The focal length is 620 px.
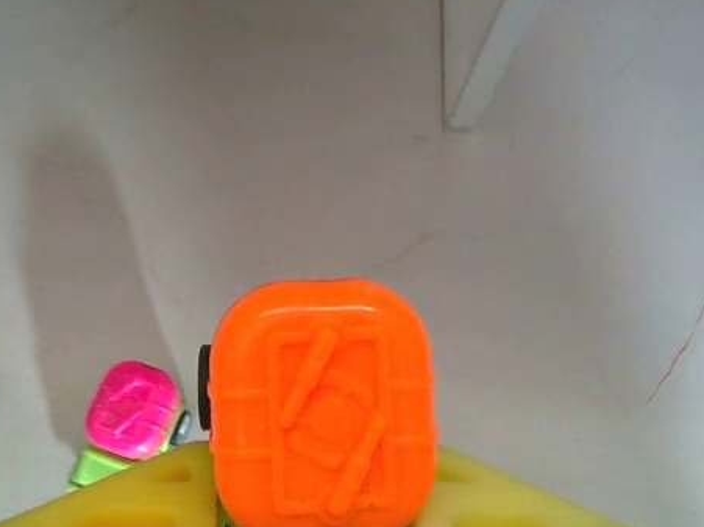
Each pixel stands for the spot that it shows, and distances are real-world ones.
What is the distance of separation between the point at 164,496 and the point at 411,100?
218mm

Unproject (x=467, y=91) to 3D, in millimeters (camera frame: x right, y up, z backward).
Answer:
(42, 63, -226)

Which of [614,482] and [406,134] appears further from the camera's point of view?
[406,134]

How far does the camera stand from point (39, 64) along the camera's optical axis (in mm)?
254

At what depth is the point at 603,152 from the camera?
0.26 metres

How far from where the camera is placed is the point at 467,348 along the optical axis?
0.23m

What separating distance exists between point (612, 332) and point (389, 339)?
20.0cm

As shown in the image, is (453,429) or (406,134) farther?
(406,134)

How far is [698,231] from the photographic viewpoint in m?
0.25

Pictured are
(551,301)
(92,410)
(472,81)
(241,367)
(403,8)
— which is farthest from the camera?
(403,8)

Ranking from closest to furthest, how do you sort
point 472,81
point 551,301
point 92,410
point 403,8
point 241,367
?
1. point 241,367
2. point 92,410
3. point 472,81
4. point 551,301
5. point 403,8

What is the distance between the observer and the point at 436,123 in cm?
25.9

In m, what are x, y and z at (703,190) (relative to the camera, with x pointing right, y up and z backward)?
(0.143, 0.030, -0.259)

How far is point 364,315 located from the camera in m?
0.07

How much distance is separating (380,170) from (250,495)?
0.20m

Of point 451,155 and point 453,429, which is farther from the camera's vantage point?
point 451,155

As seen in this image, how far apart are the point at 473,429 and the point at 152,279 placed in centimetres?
13.3

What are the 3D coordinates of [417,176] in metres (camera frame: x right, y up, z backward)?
(0.026, 0.035, -0.252)

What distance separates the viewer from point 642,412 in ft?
0.77

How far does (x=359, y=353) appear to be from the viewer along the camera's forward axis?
2.55 inches

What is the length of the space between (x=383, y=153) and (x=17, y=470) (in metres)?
0.18

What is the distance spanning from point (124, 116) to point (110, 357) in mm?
101

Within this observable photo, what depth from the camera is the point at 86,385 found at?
221 millimetres
